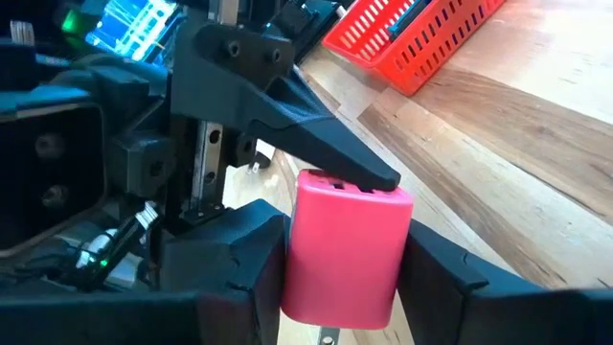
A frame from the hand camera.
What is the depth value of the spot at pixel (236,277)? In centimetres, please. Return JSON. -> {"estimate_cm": 6.3}
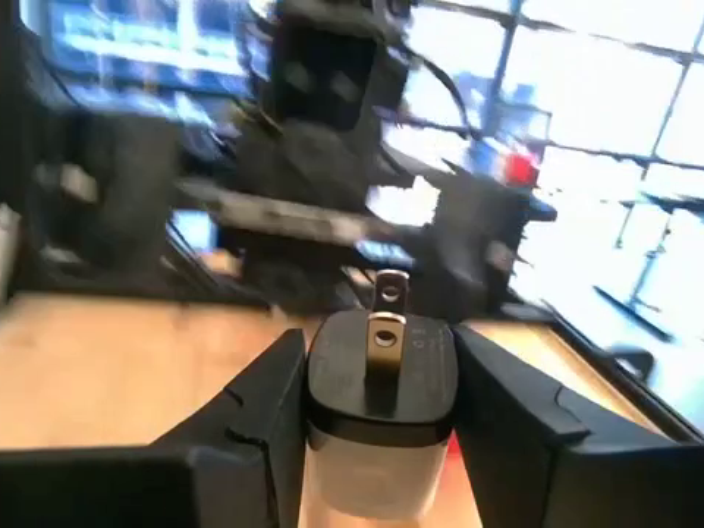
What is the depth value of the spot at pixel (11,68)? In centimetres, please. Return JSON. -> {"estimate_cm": 46.2}
